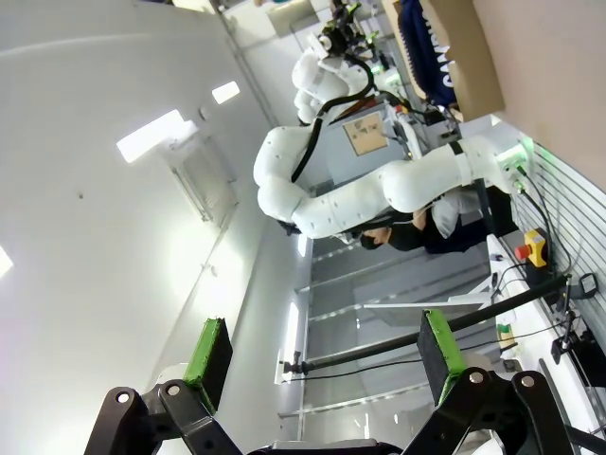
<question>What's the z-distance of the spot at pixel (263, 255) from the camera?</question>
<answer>Looking through the camera, the spot at pixel (263, 255) is about 364 cm away.</answer>
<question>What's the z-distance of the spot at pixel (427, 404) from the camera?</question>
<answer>Looking through the camera, the spot at pixel (427, 404) is about 260 cm away.</answer>
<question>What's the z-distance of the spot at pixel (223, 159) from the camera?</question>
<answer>Looking through the camera, the spot at pixel (223, 159) is about 358 cm away.</answer>
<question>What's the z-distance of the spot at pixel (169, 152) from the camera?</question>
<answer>Looking through the camera, the spot at pixel (169, 152) is about 272 cm away.</answer>
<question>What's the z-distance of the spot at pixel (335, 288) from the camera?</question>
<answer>Looking through the camera, the spot at pixel (335, 288) is about 406 cm away.</answer>
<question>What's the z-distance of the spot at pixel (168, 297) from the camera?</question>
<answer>Looking through the camera, the spot at pixel (168, 297) is about 217 cm away.</answer>
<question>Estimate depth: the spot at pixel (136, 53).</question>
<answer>The distance from the camera to the spot at pixel (136, 53) is 263 cm.</answer>
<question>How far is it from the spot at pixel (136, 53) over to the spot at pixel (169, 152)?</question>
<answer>The spot at pixel (136, 53) and the spot at pixel (169, 152) are 106 cm apart.</answer>
